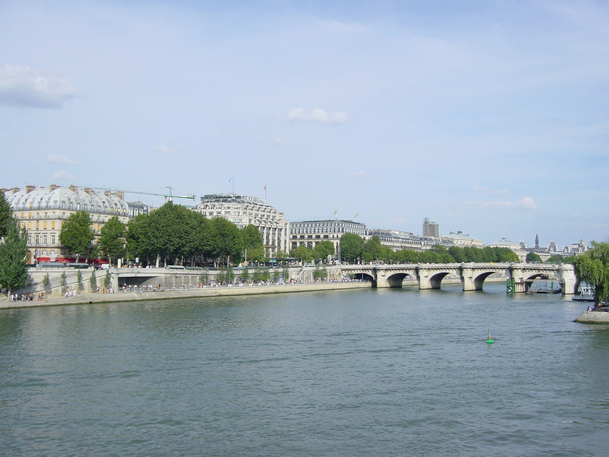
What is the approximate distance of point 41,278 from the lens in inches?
2975

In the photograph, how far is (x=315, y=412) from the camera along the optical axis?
2967 cm

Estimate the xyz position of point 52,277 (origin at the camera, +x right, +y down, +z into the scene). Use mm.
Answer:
(-31896, 6139, 76375)

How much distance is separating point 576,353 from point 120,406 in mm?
31746

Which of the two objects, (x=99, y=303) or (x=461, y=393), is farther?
(x=99, y=303)

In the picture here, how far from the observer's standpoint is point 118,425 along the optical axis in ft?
90.4

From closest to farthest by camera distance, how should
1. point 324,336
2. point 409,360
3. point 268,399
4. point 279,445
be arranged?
point 279,445, point 268,399, point 409,360, point 324,336

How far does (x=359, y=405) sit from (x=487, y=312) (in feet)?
149

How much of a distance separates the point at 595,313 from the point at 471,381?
95.9 feet

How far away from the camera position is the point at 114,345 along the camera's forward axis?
44.4 metres

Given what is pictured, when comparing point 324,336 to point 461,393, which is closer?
point 461,393

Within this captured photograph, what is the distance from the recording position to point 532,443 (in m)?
25.9

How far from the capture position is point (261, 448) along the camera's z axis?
2514cm

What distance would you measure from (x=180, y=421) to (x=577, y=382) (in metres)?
22.9

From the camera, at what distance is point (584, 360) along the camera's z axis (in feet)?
135

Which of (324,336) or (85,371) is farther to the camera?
(324,336)

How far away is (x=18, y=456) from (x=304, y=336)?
94.0 ft

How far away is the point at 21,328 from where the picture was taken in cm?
5144

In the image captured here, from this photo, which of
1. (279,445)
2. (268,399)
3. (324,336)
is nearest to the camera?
(279,445)

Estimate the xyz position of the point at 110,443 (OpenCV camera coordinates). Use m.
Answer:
(-8.17, 9.09, 25.50)

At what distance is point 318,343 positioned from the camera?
47.2 m

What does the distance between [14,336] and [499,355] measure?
37.1 m

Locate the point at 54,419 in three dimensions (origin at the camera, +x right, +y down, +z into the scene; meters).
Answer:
(-11.70, 8.93, 28.23)
